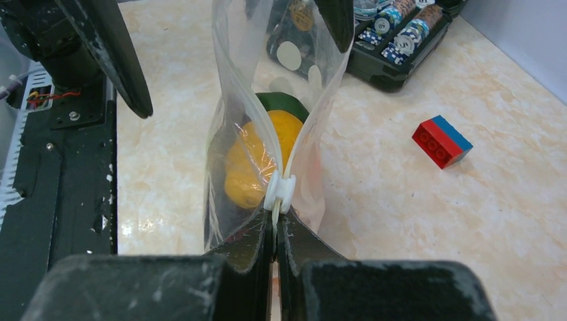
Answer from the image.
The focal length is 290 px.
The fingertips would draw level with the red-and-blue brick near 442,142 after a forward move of 188mm.
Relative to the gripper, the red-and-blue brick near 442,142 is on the right.
